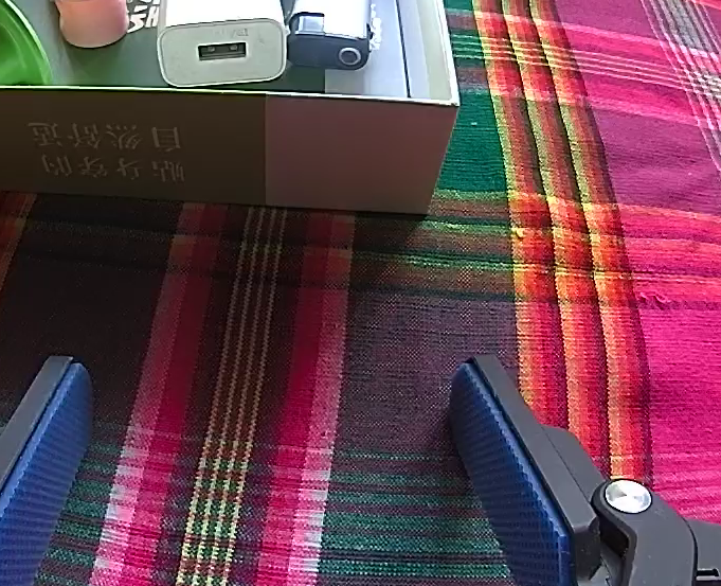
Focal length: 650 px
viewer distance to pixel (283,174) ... 13.5 centimeters
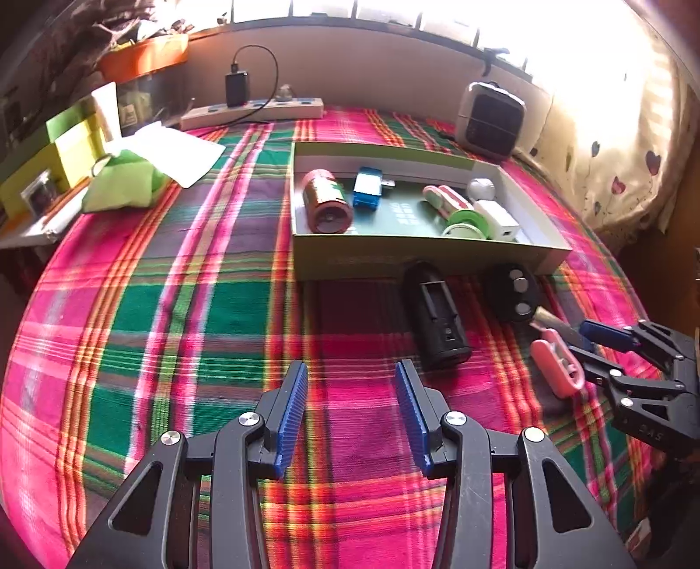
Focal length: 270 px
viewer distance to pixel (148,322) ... 13.3 centimeters
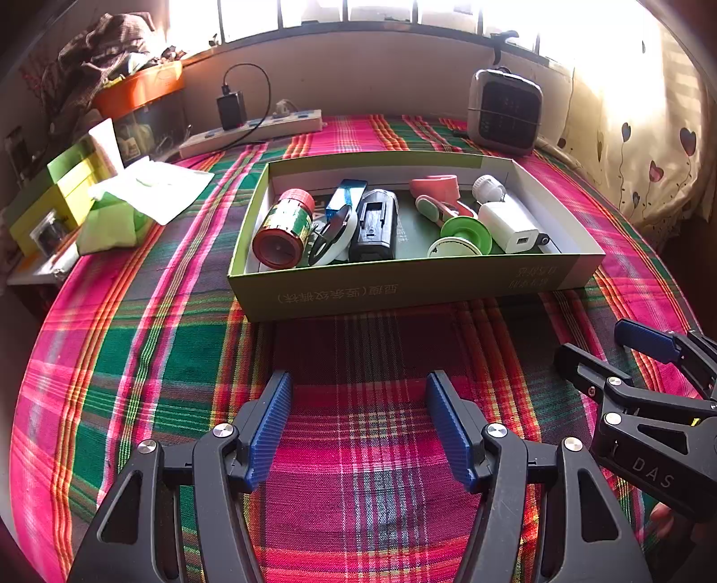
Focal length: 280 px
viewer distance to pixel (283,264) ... 16.3 centimeters
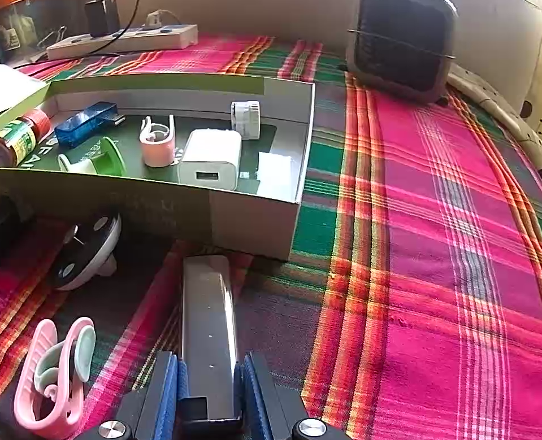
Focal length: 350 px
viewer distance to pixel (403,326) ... 14.3 centimeters
